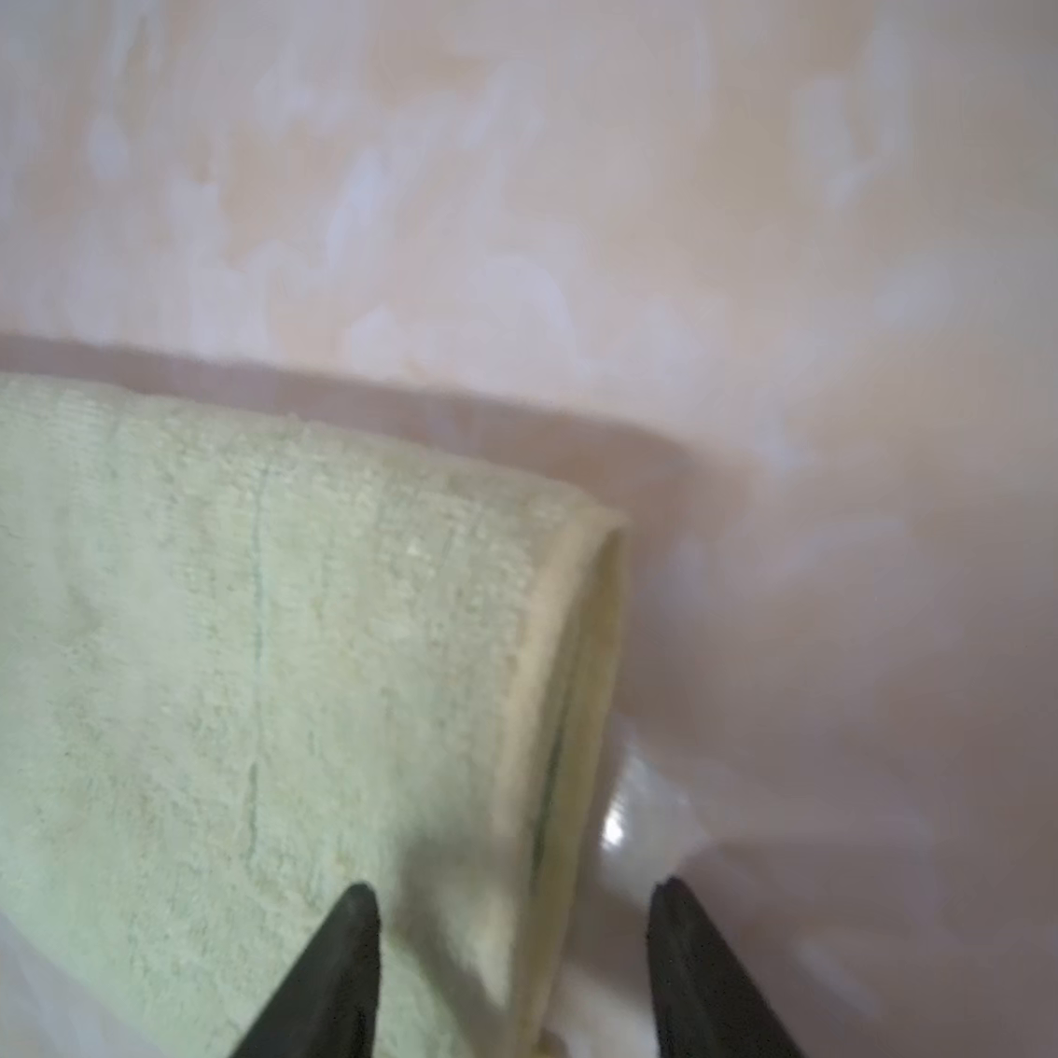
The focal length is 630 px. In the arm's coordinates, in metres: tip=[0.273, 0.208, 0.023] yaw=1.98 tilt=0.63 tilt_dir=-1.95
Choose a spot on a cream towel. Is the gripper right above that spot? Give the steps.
Cream towel: pixel (257, 639)
Going straight down, the gripper lands at: (504, 918)
Error right in the image ≈ -0.043 m
Error up in the image ≈ 0.037 m
Image right, in the arm's axes = (cos(yaw), sin(yaw)) = (cos(1.98), sin(1.98)) = (-0.398, 0.917)
Image up, in the arm's axes = (-sin(yaw), cos(yaw)) = (-0.917, -0.398)
Move = error right × image right + error up × image up = -0.043 × (-0.398, 0.917) + 0.037 × (-0.917, -0.398) = (-0.017, -0.054) m
Goal = tip + move = (0.273, 0.208) + (-0.017, -0.054) = (0.256, 0.154) m
Distance to move = √((-0.017)² + (-0.054)²) = 0.057 m
Lined up (within 0.02 m)? 0.057 ≥ 0.02, so no
